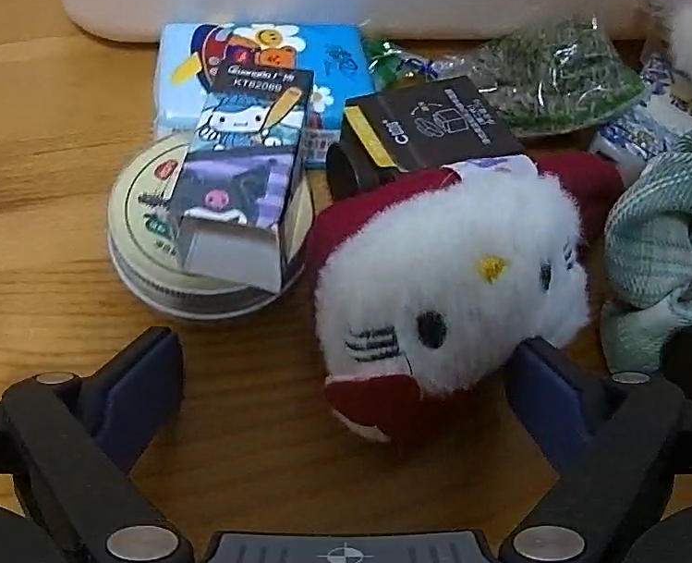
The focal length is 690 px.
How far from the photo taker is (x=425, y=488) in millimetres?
160

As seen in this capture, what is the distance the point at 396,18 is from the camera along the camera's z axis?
0.22 m

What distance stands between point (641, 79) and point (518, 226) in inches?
3.85

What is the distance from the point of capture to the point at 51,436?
0.09 meters

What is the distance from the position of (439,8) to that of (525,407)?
14.2 centimetres

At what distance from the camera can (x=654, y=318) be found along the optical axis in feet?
0.54

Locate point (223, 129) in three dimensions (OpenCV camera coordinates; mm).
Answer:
(-27, -33, 149)

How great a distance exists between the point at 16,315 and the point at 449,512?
0.12 metres

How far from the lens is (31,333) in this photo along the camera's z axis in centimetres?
16.5

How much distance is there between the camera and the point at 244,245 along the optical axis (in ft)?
0.47

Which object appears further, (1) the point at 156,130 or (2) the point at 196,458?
(1) the point at 156,130

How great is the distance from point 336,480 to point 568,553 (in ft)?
0.33

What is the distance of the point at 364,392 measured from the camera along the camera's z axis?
0.14 meters

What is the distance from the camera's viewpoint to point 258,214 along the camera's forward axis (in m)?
0.14

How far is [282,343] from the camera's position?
17.4 cm

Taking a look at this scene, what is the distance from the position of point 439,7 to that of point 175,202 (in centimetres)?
12.8

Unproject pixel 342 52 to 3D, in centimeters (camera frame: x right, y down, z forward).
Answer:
(-0.1, -7.0, 20.4)

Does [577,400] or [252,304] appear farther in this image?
[252,304]

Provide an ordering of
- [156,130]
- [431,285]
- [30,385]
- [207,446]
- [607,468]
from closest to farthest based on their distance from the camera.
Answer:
[607,468] < [30,385] < [431,285] < [207,446] < [156,130]

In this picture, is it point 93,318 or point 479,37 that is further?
point 479,37

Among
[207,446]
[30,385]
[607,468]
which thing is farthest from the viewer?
[207,446]

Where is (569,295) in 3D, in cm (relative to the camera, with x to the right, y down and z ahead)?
(5.1, 0.4, 15.4)

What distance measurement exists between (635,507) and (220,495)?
0.10 meters
